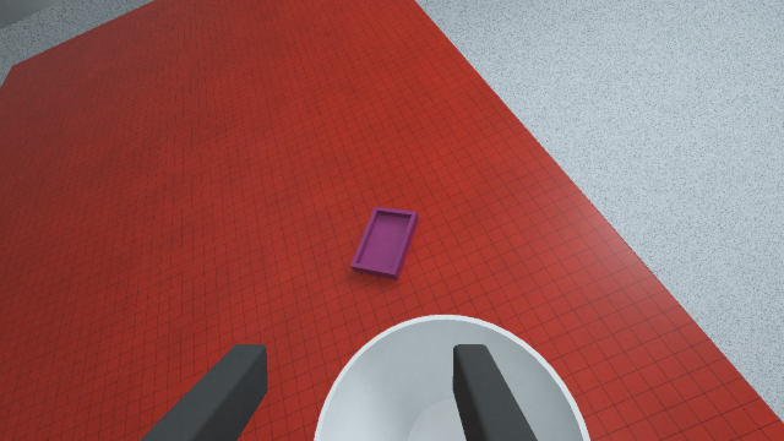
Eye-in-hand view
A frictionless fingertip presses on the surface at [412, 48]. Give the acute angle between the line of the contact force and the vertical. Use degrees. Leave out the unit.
0

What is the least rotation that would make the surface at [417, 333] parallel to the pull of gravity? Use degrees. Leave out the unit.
15

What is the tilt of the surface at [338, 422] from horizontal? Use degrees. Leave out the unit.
73

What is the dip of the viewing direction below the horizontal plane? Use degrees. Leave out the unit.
53

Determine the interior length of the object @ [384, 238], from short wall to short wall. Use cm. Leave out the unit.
6

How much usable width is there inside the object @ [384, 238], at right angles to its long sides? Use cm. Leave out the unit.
4

